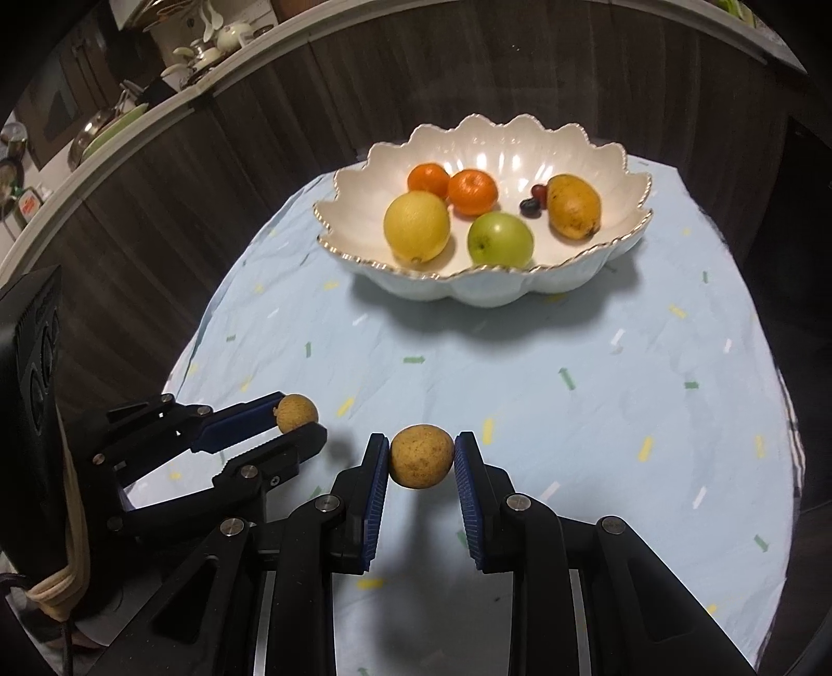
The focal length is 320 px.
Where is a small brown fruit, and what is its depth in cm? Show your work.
Location: (420, 449)
Endpoints: (419, 488), (423, 424)
Span in pixels = sqrt((423 - 419)**2 + (488 - 424)**2) = 64 px
Actual span ~ 2.4 cm
Distance from the camera = focal length * actual span / span in pixels = 320 * 2.4 / 64 = 12.0 cm
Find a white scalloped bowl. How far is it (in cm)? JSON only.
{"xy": [521, 153], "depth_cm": 28.4}
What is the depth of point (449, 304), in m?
0.23
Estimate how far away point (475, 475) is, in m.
0.09
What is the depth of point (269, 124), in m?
0.58
